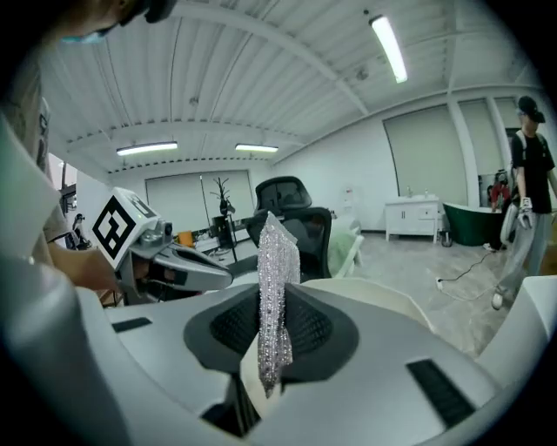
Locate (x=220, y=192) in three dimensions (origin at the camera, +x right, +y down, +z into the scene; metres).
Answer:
(-1.012, -0.483, 2.210)

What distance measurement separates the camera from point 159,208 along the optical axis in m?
2.954

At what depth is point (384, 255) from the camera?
1744mm

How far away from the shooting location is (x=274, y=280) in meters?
0.094

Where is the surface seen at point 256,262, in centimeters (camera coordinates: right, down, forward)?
(-12.5, 25.7, 74.9)

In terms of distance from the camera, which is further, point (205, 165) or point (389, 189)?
point (205, 165)

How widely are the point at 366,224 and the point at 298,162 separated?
2.736 metres

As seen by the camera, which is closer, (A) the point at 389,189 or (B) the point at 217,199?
(A) the point at 389,189

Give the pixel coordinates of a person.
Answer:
(526,191)

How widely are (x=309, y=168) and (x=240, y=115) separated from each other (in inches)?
96.01

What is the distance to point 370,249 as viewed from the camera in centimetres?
208.4

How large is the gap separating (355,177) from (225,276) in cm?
351.4

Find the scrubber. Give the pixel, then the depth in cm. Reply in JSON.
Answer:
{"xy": [276, 261], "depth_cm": 9.7}

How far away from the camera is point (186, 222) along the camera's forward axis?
344.9cm

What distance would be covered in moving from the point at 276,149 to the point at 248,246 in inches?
109.66

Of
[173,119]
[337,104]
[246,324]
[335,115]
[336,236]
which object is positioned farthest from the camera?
[335,115]

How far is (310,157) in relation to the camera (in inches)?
144.92

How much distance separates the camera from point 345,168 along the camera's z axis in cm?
300.2

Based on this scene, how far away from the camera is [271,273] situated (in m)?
0.094
